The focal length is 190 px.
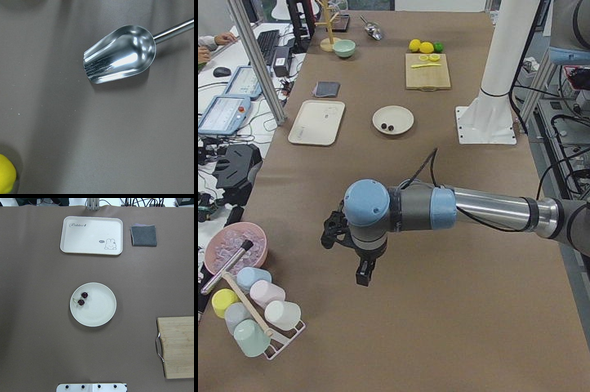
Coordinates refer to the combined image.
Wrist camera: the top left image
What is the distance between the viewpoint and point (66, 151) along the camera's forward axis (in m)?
0.389

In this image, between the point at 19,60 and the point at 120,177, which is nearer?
the point at 120,177

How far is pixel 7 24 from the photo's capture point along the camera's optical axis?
415 millimetres

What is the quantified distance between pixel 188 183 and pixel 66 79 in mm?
330

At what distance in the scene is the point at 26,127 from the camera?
0.397 m

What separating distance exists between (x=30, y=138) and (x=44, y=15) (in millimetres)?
263

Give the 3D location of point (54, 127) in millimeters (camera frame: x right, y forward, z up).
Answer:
(-89, 394, -64)

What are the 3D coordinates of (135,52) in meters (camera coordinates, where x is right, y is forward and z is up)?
(0.075, 0.363, 0.088)

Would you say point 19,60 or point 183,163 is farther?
point 19,60

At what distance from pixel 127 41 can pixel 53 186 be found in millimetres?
328

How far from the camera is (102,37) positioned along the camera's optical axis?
40.1 cm

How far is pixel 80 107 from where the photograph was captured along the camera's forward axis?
393mm

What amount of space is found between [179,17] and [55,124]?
350 mm

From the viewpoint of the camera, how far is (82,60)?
40.0 centimetres

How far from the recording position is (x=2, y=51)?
1.350ft

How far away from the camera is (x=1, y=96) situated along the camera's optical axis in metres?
0.405

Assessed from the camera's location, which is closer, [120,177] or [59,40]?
[120,177]

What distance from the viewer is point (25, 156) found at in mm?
393

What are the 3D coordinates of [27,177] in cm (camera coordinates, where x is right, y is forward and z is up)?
(-14.2, 39.0, -16.5)

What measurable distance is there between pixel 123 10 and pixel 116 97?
0.625ft

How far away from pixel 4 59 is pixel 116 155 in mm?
313
